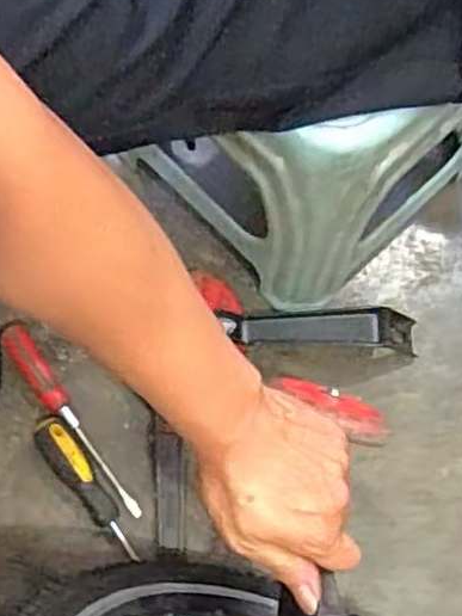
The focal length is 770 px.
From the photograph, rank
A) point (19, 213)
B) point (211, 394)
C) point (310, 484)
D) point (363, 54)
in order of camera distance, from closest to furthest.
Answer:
point (19, 213), point (211, 394), point (310, 484), point (363, 54)

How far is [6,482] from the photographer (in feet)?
2.22

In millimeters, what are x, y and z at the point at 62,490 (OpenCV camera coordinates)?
(-148, 160, 673)

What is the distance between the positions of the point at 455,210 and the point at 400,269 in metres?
0.09

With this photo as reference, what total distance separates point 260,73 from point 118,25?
0.329 feet

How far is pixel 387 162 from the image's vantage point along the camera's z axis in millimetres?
578

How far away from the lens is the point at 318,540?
458mm

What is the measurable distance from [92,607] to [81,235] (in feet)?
0.99

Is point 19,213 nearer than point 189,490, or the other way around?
point 19,213

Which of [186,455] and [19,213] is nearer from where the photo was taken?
[19,213]

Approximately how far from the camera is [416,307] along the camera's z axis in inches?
29.55

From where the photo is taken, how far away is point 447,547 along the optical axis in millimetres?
684

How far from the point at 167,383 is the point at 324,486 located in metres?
0.13

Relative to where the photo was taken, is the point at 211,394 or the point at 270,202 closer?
the point at 211,394

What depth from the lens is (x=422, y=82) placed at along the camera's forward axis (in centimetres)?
54.7

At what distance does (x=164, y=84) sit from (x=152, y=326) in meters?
0.19

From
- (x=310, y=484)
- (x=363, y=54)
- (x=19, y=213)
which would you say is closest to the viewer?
(x=19, y=213)

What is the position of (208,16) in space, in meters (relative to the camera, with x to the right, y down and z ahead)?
(-0.014, -0.179, 0.480)

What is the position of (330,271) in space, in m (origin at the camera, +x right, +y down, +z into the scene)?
(0.086, -0.031, 0.665)

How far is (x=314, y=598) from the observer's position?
1.514ft

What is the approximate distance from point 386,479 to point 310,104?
0.35 metres

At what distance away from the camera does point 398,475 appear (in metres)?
0.70

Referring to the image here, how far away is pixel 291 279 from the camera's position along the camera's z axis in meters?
0.69
